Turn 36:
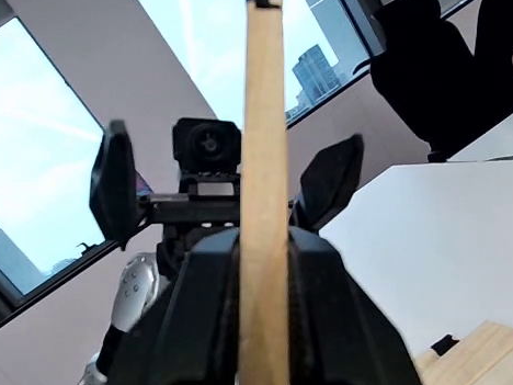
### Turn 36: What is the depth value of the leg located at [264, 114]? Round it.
10 cm

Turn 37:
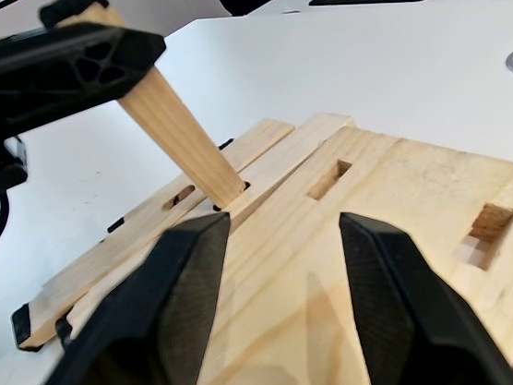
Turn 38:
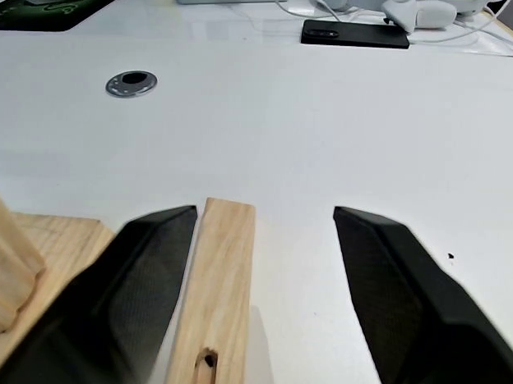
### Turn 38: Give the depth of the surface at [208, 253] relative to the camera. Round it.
15 cm

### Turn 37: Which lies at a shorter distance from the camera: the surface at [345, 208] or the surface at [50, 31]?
The surface at [50, 31]

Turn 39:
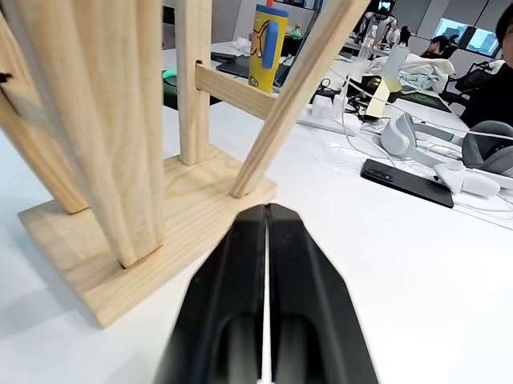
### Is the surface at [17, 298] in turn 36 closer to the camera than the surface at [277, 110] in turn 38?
No

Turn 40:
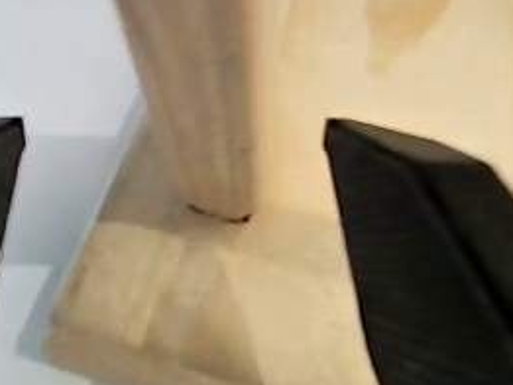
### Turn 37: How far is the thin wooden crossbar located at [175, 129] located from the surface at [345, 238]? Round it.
11 cm

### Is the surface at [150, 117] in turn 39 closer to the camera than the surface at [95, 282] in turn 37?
Yes

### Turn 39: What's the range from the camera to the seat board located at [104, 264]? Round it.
20 cm

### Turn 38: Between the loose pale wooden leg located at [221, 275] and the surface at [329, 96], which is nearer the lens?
The loose pale wooden leg located at [221, 275]

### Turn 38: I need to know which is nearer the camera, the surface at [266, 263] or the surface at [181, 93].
The surface at [266, 263]

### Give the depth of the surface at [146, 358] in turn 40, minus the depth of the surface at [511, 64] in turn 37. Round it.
-11 cm

